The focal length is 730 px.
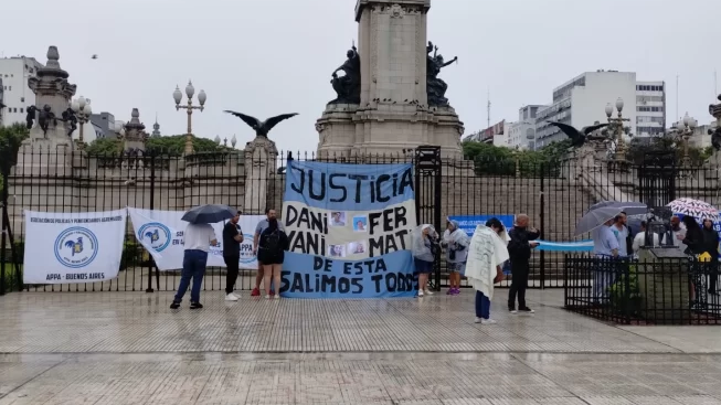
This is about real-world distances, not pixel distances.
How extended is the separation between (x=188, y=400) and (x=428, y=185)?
39.9 feet

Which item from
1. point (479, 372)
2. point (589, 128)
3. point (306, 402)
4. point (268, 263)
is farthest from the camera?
point (589, 128)

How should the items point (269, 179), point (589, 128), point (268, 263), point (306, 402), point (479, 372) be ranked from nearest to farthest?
point (306, 402) → point (479, 372) → point (268, 263) → point (269, 179) → point (589, 128)

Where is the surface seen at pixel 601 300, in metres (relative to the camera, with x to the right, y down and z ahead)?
(4.29, 1.75, 12.83)

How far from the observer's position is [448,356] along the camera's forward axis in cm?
859

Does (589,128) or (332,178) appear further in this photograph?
(589,128)

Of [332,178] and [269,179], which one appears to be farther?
[269,179]

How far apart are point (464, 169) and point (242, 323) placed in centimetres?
2168

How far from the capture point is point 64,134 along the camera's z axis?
35.0m

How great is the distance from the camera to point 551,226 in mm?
24304

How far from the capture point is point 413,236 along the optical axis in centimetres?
1509

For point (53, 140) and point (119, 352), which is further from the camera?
point (53, 140)

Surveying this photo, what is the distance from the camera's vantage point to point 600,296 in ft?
41.4

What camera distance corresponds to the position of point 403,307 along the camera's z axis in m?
13.4

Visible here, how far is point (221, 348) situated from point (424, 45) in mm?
26232

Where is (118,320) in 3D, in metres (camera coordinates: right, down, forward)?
(-3.82, 1.87, 11.55)

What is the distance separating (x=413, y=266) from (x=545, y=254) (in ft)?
24.6

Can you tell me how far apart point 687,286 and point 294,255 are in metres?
7.48

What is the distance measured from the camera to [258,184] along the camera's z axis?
23.5 m

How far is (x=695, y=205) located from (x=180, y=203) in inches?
994

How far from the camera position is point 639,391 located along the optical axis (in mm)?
6868

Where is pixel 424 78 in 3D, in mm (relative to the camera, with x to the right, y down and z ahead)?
(2912, -5619, 33000)

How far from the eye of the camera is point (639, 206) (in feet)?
47.7
